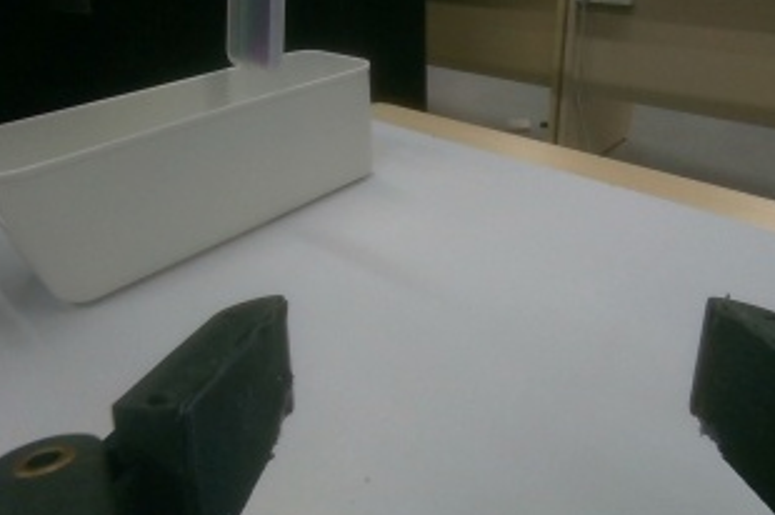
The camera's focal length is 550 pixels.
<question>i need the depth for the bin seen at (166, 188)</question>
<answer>It's 34.8 cm away.</answer>
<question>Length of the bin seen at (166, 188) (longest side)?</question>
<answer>Best guess, 25.9 cm.</answer>
